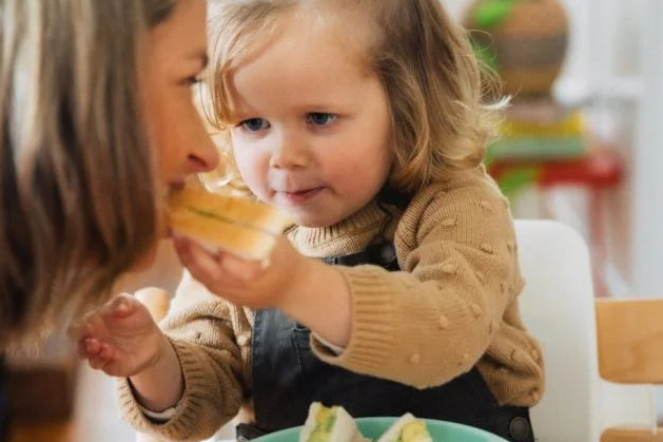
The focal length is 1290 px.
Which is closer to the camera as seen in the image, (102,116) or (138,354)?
(102,116)

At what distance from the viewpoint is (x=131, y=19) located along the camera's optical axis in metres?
0.84

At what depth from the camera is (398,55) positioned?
1268 mm

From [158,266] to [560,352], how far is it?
256 centimetres

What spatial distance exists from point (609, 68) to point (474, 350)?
2.28 metres

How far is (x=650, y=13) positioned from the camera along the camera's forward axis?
2.73 metres

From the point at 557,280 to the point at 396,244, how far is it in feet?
0.72

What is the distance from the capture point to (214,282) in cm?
96

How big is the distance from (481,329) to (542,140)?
6.33 ft

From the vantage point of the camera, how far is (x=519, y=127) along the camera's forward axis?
294 centimetres

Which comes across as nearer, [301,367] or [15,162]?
[15,162]

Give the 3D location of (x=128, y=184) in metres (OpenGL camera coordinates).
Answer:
(-0.13, 0.02, -0.85)

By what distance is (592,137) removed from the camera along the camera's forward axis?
3.36 m

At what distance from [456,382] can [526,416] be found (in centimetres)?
9

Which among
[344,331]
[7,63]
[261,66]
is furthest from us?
[261,66]

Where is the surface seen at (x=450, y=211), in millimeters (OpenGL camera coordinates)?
(111, 9, -1204)

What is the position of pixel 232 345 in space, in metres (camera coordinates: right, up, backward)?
(-0.10, -0.13, -1.33)

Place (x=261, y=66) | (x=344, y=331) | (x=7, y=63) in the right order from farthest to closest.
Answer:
(x=261, y=66) → (x=344, y=331) → (x=7, y=63)

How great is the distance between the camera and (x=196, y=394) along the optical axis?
1240 mm

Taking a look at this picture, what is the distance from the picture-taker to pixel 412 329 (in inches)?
40.1

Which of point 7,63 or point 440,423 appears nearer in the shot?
point 7,63

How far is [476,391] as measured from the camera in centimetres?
127

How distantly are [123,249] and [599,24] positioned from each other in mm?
2685
